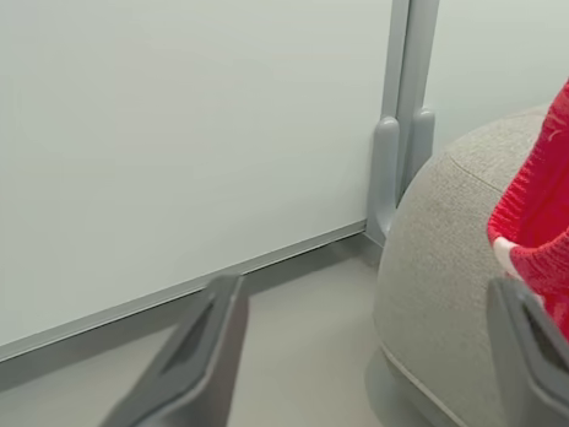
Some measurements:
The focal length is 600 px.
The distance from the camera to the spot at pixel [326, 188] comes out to 0.812 metres.
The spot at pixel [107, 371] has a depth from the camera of 0.719 metres.
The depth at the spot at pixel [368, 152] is 0.827 metres.
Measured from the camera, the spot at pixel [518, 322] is 0.089 metres away.
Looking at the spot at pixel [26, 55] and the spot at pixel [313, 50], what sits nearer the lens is the spot at pixel [26, 55].
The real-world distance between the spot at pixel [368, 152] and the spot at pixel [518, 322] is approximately 0.750 metres.
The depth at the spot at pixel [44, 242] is 0.625 metres.
